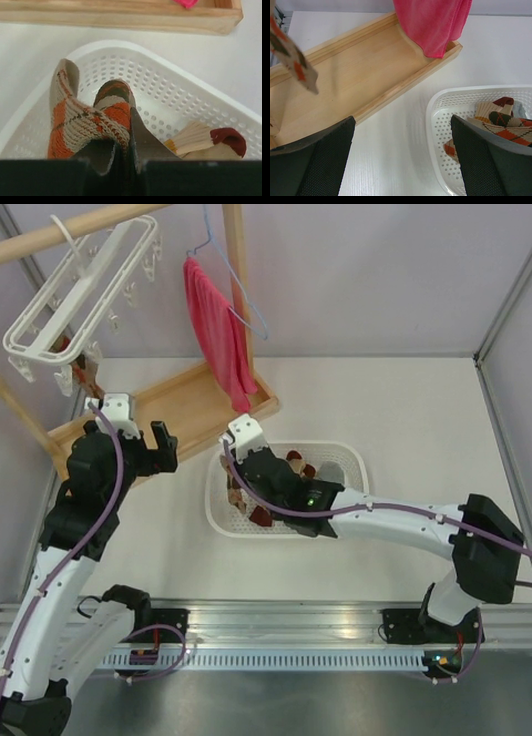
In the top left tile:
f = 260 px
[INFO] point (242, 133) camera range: 0.320 m.
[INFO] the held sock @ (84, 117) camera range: 0.104 m.
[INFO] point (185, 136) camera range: 0.297 m.
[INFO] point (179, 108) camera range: 0.346 m.
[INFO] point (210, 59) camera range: 0.407 m.
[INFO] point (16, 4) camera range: 0.335 m.
